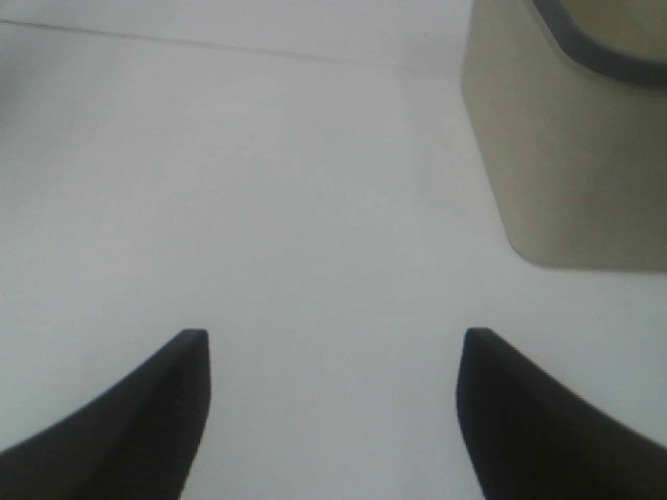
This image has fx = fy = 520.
**Question:** What depth would a depth sensor at the camera report for the white bench located at 314,208?
Options: 32.6 centimetres | 63.1 centimetres | 16.8 centimetres
**Answer:** 32.6 centimetres

**Question:** How far do you reckon the white bench located at 314,208 is from the surface at 491,464?
Options: 23.6 centimetres | 11.4 centimetres | 33.9 centimetres | 16.4 centimetres
**Answer:** 23.6 centimetres

**Question:** distance from camera to the surface at 43,457?
Options: 6.8 centimetres | 3.8 centimetres | 2.1 centimetres
**Answer:** 6.8 centimetres

**Question:** whether the surface at 491,464 is farther from the viewer than the surface at 294,66
Options: No | Yes
**Answer:** No

